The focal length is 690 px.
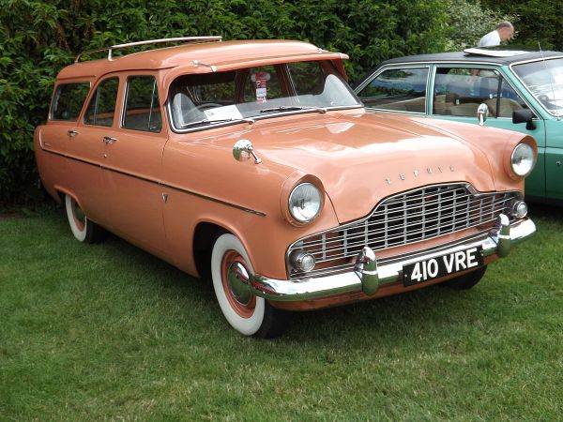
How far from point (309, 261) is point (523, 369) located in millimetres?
1144

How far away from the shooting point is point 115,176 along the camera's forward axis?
4.81 metres

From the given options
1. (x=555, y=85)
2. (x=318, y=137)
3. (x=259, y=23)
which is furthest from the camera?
(x=259, y=23)

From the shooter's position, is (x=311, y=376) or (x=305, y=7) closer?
(x=311, y=376)

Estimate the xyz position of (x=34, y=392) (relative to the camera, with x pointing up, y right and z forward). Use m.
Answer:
(-0.89, -1.22, 3.38)

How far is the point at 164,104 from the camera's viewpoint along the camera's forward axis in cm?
437

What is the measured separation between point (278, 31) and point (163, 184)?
161 inches

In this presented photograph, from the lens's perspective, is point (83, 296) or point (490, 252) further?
point (83, 296)

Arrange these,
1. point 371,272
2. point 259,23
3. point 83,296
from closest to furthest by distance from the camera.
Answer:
1. point 371,272
2. point 83,296
3. point 259,23

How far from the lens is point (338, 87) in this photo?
4.90 meters

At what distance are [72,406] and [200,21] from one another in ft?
16.4

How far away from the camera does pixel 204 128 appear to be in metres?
4.23

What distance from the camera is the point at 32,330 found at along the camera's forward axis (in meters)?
4.13

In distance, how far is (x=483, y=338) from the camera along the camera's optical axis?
3660 mm

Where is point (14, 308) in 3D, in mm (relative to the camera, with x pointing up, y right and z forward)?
(-639, -1756, 4516)

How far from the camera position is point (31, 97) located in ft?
22.1

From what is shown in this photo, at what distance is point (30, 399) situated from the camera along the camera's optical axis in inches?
131

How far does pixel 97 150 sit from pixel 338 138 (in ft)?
6.79

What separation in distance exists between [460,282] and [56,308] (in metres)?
2.61

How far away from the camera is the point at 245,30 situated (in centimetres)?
757

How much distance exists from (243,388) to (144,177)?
1681 mm

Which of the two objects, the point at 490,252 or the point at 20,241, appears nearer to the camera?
the point at 490,252

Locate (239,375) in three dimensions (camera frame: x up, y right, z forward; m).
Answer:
(-0.82, -0.21, 3.43)
